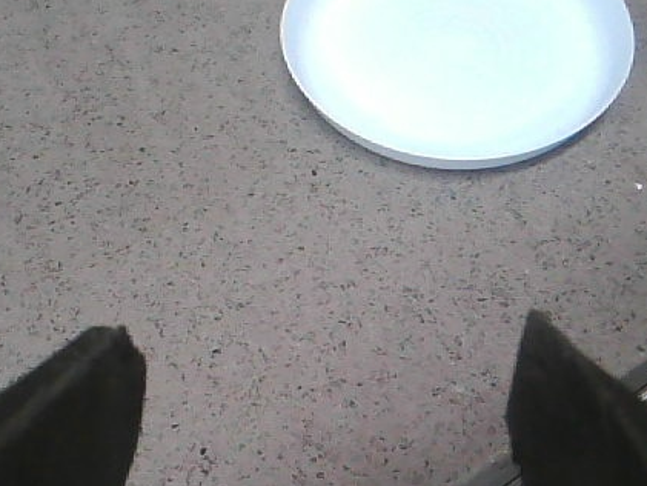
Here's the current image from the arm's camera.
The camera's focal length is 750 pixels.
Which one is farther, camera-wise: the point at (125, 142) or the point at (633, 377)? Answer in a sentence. The point at (125, 142) is the farther one.
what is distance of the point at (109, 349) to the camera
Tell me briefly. Somewhere near 4.1 inches.
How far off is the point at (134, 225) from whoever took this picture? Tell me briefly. 14.0 inches.
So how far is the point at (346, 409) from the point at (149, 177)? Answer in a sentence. My estimate is 6.0 inches.
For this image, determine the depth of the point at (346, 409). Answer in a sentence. The point at (346, 409) sits about 12.1 inches away.
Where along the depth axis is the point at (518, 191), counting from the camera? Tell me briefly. 14.1 inches.
